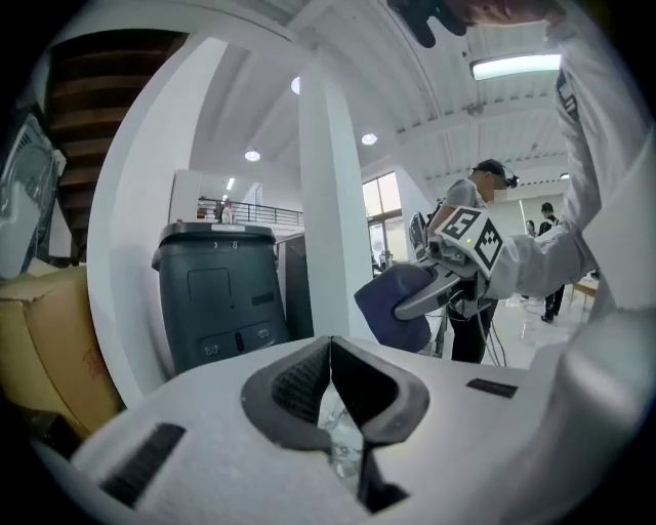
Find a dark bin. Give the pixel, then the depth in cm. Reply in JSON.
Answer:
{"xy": [216, 291], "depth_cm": 50.8}

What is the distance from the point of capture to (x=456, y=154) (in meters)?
1.995

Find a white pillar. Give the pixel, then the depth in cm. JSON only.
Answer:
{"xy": [333, 205], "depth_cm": 59.2}

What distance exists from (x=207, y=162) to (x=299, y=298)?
4.436 metres

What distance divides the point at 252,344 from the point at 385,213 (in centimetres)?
582.5

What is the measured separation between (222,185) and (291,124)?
2.959 metres

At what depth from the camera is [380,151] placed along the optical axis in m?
3.739

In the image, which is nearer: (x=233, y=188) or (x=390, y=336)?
(x=390, y=336)

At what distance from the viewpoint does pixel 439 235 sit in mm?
217

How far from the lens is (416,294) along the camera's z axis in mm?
195

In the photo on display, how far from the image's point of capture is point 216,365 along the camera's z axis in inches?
2.38

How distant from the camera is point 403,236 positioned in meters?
5.031

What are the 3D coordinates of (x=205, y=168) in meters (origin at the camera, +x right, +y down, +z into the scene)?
(-3.253, -2.480, 3.083)

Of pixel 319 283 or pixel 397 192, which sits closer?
pixel 319 283

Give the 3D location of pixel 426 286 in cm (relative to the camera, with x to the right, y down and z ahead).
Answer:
(13.9, 3.5, 19.6)

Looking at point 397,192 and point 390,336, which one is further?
point 397,192

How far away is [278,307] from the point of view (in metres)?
0.721

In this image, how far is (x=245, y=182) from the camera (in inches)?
165.92

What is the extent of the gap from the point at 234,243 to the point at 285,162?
173.11 inches
